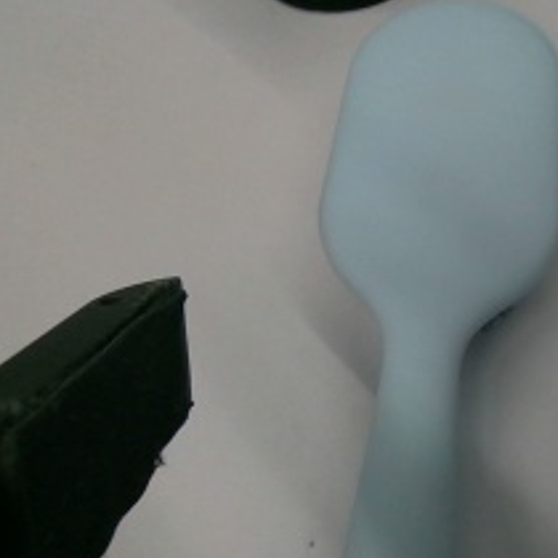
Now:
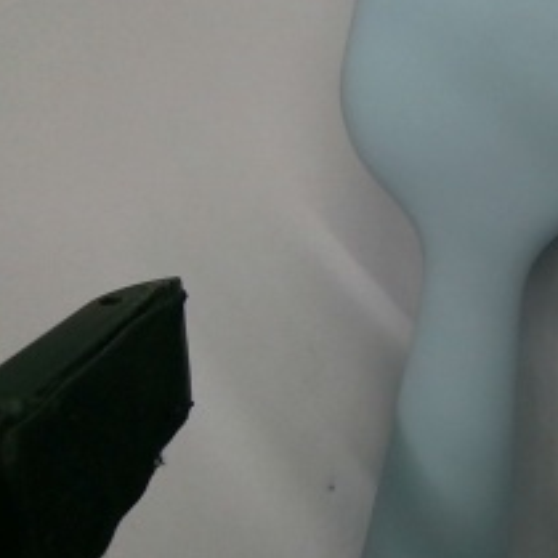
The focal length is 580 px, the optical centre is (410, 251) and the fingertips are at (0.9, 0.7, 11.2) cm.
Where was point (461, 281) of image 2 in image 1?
[412, 358]
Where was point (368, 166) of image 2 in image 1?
[335, 267]
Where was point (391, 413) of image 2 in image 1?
[359, 475]
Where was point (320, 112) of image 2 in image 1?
[301, 235]
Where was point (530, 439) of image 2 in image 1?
[478, 496]
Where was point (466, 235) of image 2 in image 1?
[415, 322]
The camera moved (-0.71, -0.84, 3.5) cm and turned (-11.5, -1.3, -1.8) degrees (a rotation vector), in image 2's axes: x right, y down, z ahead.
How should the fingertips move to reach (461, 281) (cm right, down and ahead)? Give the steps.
Same point in image 1: (412, 358)
Lens distortion: small
Without the rotation = (412, 358) rotated by (11.5, 1.3, 1.8) degrees = (424, 241)
Disparity in y = 241 - 281 = -40 px
Pixels from centre = 241 - 251 = -10 px
Depth = (focal length * move down - pixels from centre * move ahead) / disparity = (580 * (-0.84) - (-10) * 3.5) / (-40) = (-487.2 - (-35)) / (-40) = -452.2 / (-40) = 11.3 cm
Right of the camera = (x - centre x) * depth / focal length = (461 - 410) * 11.3 / 580 = 1.0 cm
Down from the camera = (y - centre y) * depth / focal length = (281 - 251) * 11.3 / 580 = 0.6 cm
Offset = (right, down, depth) - fingertips = (1.0, 0.6, 11.3) - (0.9, 0.7, 11.2) = (0.1, -0.1, 0.1) cm
Between the fingers? yes
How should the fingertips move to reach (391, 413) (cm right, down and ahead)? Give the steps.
Same point in image 1: (359, 475)
Lens distortion: small
Without the rotation = (359, 475) rotated by (11.5, 1.3, 1.8) degrees = (370, 348)
Disparity in y = 348 - 413 = -65 px
Pixels from centre = 348 - 251 = 97 px
Depth = (focal length * move down - pixels from centre * move ahead) / disparity = (580 * (-0.84) - 97 * 3.5) / (-65) = (-487.2 - 339.5) / (-65) = -826.7 / (-65) = 12.7 cm
Right of the camera = (x - centre x) * depth / focal length = (391 - 410) * 12.7 / 580 = -0.4 cm
Down from the camera = (y - centre y) * depth / focal length = (413 - 251) * 12.7 / 580 = 3.5 cm
Offset = (right, down, depth) - fingertips = (-0.4, 3.5, 12.7) - (0.9, 0.7, 11.2) = (-1.3, 2.8, 1.5) cm
Between the fingers? no
